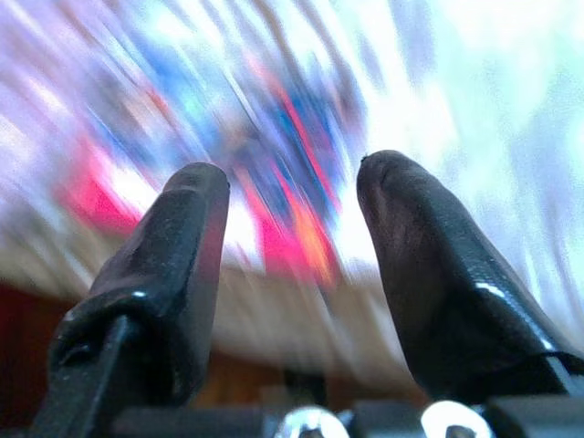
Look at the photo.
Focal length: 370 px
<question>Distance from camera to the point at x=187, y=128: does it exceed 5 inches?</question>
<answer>Yes</answer>
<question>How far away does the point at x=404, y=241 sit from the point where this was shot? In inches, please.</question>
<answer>2.9 inches</answer>
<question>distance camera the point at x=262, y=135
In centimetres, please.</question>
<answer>26.8 centimetres</answer>
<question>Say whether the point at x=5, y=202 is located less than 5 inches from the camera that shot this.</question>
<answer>No</answer>
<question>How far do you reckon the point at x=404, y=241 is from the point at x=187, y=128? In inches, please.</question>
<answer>9.2 inches</answer>
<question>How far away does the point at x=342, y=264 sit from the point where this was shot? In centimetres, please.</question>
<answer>26.5 centimetres</answer>
